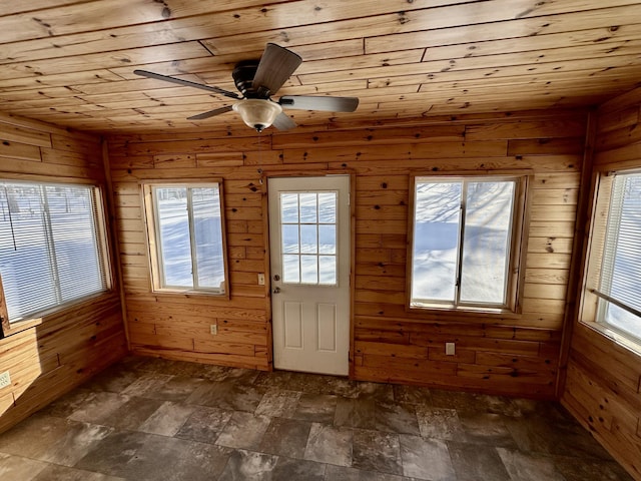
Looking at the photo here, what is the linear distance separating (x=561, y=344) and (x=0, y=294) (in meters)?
4.54

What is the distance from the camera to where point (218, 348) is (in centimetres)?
306

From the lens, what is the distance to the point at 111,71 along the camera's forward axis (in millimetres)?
1523

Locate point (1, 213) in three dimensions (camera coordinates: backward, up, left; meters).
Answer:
(-2.15, 0.20, 2.45)

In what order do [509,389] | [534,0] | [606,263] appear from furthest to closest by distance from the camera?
[509,389], [606,263], [534,0]

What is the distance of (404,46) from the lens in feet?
4.29

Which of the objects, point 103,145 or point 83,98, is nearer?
point 83,98

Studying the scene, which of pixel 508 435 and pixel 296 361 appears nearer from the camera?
pixel 508 435

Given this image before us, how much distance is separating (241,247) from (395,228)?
153 centimetres

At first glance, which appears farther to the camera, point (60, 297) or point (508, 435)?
point (60, 297)

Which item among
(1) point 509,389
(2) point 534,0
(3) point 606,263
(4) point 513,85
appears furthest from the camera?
(1) point 509,389

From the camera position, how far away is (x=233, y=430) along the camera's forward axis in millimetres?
2176

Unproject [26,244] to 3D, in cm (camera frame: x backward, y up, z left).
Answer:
(-231, -3, 242)

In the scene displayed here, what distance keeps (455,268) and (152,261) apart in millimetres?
3136

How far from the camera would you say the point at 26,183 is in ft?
7.60

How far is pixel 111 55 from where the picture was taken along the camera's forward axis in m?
1.36

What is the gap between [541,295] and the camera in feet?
7.84

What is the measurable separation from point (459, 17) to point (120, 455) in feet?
10.5

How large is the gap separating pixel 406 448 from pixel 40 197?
357cm

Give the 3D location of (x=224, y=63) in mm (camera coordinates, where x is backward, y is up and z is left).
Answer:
(-1437, 907, 491)

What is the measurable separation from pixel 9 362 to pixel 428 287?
353 centimetres

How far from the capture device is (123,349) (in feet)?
10.6

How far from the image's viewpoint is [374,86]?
1759mm
